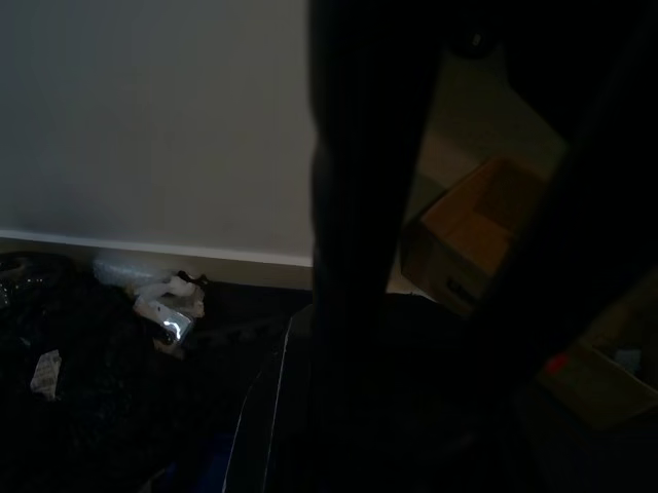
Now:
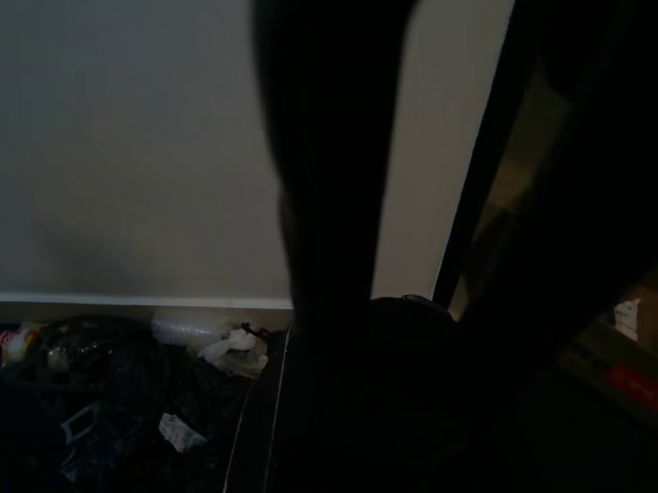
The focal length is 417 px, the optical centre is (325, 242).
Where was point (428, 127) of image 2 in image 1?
hidden
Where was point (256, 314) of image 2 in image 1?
[197, 262]
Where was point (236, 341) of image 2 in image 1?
[175, 287]
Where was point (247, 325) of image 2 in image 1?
[184, 273]
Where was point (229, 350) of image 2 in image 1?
[167, 294]
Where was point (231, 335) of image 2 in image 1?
[171, 281]
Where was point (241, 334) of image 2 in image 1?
[180, 281]
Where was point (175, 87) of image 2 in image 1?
[110, 22]
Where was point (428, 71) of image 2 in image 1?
hidden
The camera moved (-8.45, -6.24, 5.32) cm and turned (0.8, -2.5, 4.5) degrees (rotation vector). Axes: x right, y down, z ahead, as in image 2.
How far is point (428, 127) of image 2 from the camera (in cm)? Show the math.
In image 1: hidden, so can't triangulate
Depth by eye ≈ 45.1 cm
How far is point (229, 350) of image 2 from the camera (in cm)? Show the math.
In image 1: (167, 294)
Lens distortion: small
Without the rotation = (167, 294) rotated by (-0.8, 2.5, -4.5) degrees = (192, 310)
Shift in y = 310 − 350 = -40 px
Pixels from centre = 310 − 242 = 68 px
Depth = (focal length × move down − pixels from centre × move ahead) ÷ shift = (417 × (-6.24) − 68 × 5.32) ÷ (-40) = (-2602.08 − 361.76) ÷ (-40) = -2963.84 ÷ (-40) = 74.1 cm
